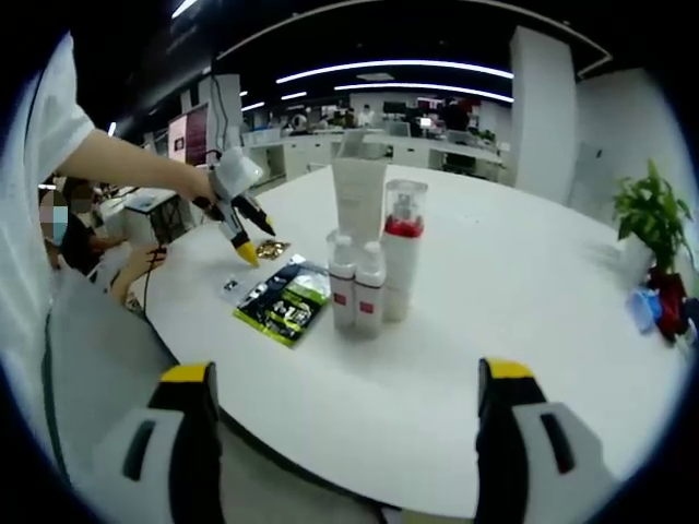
Which of the red collar near (403, 228) and the pack near (284, 304) is the camera farther from? Answer in a sentence.
=> Checking the red collar near (403, 228) against the pack near (284, 304), the farther from the camera turns out to be the pack.
Measure how far the pack near (284, 304) and the tall white tube near (360, 198) are from each other. Answer in a sentence.
=> The vector from the pack near (284, 304) to the tall white tube near (360, 198) has a length of 7.0 inches.
Looking at this photo, what's the depth of the tall white tube near (360, 198)? Answer in a sentence.
=> The scene depth at the tall white tube near (360, 198) is 8.8 inches.
what depth is point (426, 145) at
Answer in a sentence.
=> The distance between the camera and point (426, 145) comes out to 80.8 inches.
Answer this for the image: point (413, 151) closer to the camera than point (466, 121)?
=> Yes
Please compute the straight-line distance between the red collar near (403, 228) and point (436, 163). Answer in a sentence.
=> Between the red collar near (403, 228) and point (436, 163), the distance is 106.1 inches.
